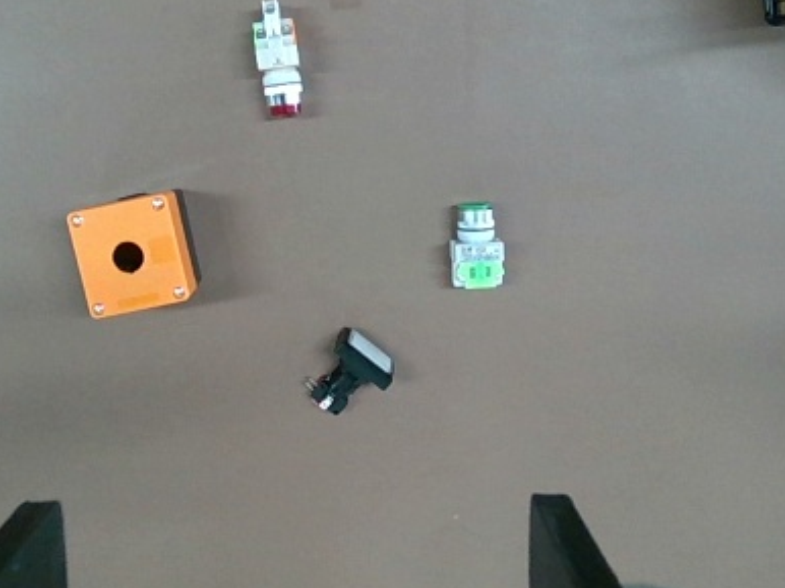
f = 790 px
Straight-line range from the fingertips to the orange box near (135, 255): 0.419 metres.
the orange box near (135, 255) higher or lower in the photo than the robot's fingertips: Higher.
